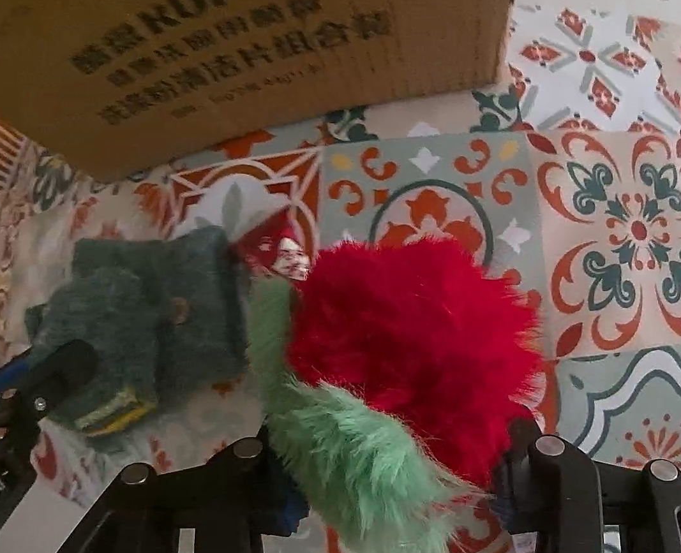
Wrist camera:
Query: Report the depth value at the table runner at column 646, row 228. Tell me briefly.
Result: 12.9cm from the camera.
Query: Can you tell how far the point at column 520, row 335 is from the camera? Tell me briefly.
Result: Approximately 7.3cm.
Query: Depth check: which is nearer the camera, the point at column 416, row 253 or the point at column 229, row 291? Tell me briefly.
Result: The point at column 416, row 253.
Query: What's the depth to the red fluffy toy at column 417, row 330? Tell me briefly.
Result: Somewhere near 7.5cm.
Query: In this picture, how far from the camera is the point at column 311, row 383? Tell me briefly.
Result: About 7.8cm from the camera.
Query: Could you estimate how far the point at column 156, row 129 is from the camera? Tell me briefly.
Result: Depth: 16.8cm.
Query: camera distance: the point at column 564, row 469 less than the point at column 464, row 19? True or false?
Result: true
